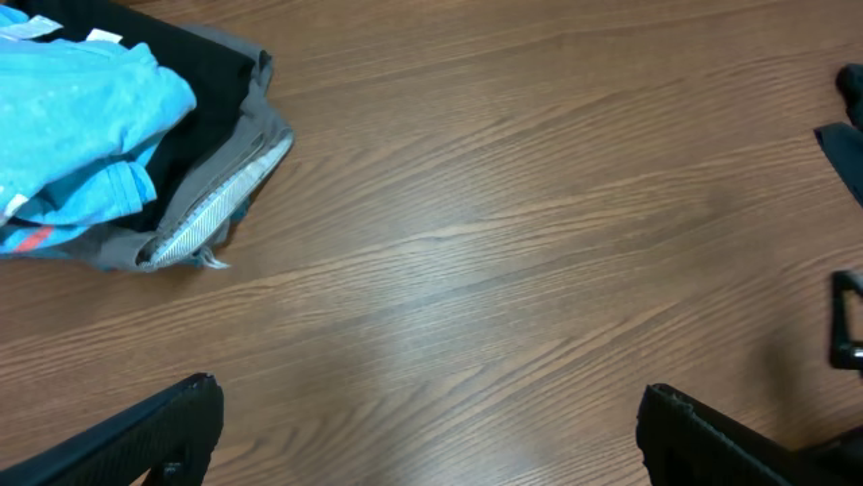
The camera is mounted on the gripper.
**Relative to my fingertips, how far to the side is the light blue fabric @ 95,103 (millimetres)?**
left 267 mm

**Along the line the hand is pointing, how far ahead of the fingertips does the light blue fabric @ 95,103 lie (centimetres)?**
28.5 cm

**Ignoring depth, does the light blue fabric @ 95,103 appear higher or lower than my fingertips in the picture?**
higher

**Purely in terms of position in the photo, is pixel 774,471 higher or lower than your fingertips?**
lower

